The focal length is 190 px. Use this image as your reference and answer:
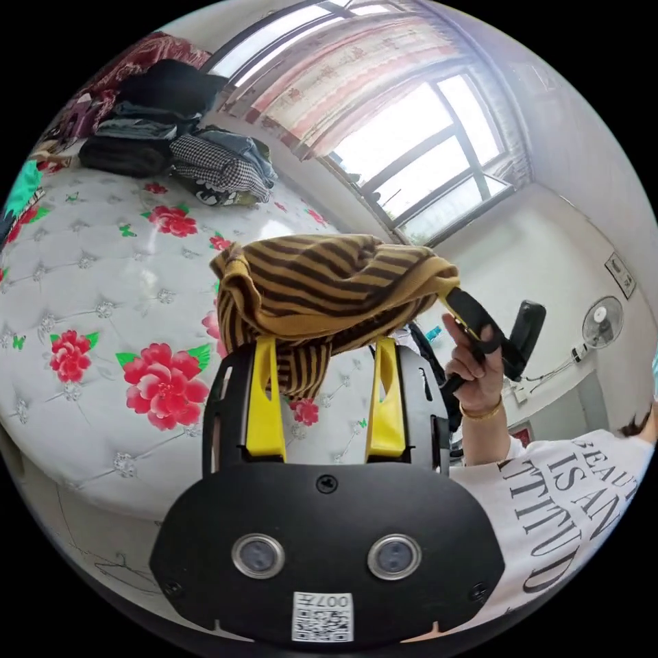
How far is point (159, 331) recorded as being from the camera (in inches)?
9.55

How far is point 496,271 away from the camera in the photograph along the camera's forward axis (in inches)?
55.78

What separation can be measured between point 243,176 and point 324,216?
1341 mm

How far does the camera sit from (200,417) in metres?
0.234

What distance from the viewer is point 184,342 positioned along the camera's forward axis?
0.271m

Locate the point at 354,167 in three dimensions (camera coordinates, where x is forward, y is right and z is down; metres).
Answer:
(1.548, 0.245, -1.723)

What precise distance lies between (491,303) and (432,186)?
59.19 inches

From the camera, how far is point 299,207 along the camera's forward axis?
1.231 metres

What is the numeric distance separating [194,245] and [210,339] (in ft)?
0.887

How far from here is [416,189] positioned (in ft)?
5.703

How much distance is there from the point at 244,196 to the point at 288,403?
0.746 m

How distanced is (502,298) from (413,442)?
6.800 feet

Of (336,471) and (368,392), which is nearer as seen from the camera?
(336,471)

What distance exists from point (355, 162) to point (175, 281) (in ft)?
6.928

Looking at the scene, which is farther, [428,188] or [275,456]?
[428,188]

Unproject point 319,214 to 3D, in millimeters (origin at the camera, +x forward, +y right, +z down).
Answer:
(1537, -101, -1067)

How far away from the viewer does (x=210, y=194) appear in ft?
1.523

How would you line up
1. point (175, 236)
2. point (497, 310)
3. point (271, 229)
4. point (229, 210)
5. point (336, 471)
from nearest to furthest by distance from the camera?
point (336, 471), point (175, 236), point (229, 210), point (271, 229), point (497, 310)

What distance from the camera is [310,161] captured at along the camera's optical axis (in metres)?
1.257

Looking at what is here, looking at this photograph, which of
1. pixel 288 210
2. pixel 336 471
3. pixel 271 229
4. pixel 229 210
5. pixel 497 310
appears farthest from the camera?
pixel 497 310

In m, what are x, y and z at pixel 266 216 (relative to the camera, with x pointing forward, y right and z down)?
(0.768, -0.296, -0.545)

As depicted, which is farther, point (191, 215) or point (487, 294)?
point (487, 294)

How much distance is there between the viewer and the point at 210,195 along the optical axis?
46.6 cm
